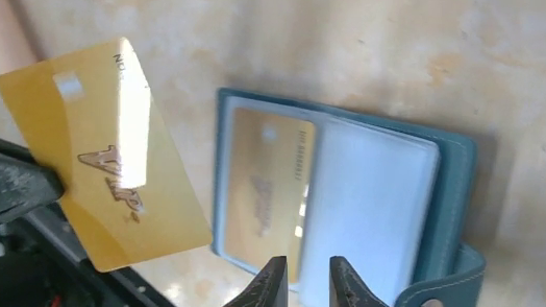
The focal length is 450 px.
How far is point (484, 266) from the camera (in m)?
0.175
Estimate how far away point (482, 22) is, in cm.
17.3
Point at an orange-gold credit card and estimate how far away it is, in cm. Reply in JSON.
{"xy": [84, 111], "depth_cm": 16.7}
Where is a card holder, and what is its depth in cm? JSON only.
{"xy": [450, 264], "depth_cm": 17.3}
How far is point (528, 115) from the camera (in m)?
0.168
